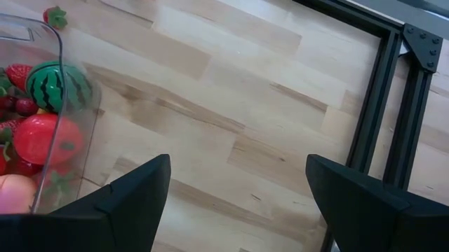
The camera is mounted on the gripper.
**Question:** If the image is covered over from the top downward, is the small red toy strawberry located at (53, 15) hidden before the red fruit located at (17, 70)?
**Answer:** Yes

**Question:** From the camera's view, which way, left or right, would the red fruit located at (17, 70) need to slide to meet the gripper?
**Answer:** Right

